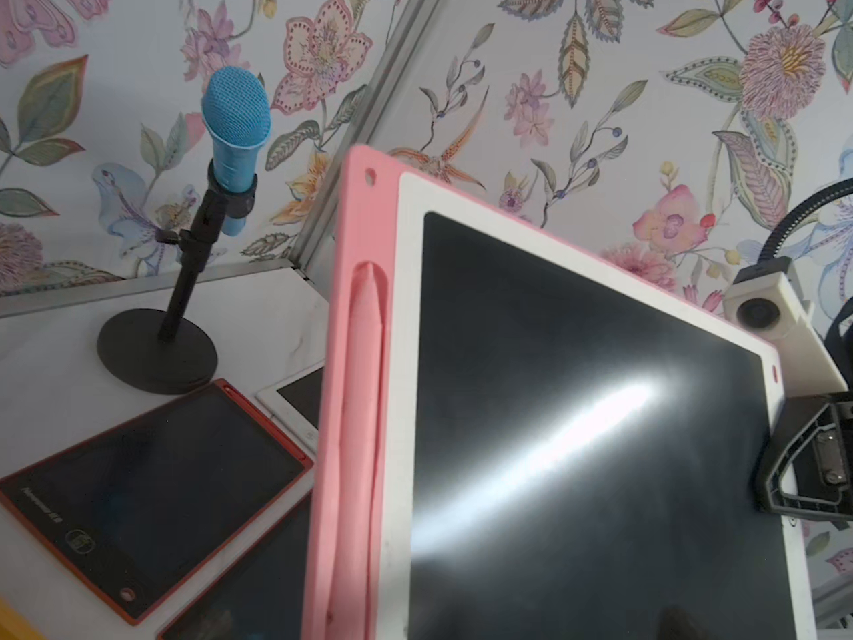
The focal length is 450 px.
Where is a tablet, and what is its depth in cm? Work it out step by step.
Position in the image: (137, 502)
Endpoints: (60, 558), (242, 396)
Apparent span = √((242 − 60)² + (558 − 396)²) = 244 px
Actual span ≈ 21.6 cm
Depth = focal length × actual span / apparent span = 450 × 21.6 / 244 = 39.8 cm
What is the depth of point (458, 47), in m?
0.673
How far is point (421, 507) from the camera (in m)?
0.116
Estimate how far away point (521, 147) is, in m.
0.683
